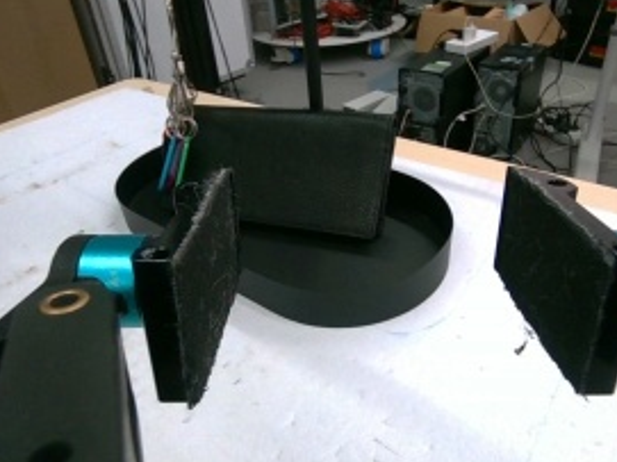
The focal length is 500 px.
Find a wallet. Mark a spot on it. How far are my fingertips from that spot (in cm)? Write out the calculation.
Where the fingertips would meet: pixel (369, 260), depth ≈ 11.2 cm
Wallet: pixel (308, 158), depth ≈ 37.7 cm
Forward = object depth − fingertip depth = 37.7 − 11.2 = 26.5 cm
Right of the fingertips ≈ -2.5 cm
Down from the fingertips ≈ -6.2 cm
Straight-line distance = √(forward² + right² + down²) = √(26.5² + (-2.5)² + (-6.2)²) = 27.3 cm
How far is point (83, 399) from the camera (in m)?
0.057
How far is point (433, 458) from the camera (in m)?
0.232
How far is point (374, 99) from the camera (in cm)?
192.0
